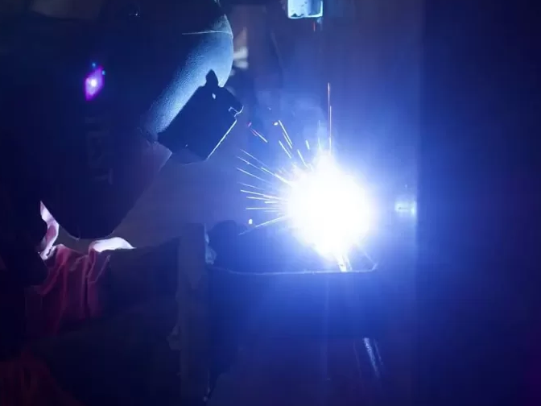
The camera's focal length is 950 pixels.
How far away from the viewer does the welding helmet sit (inches)? -> Approximately 39.2 inches.
Find the depth of the metal workpiece located at x=303, y=303. In inches, please. -> Approximately 33.9 inches.
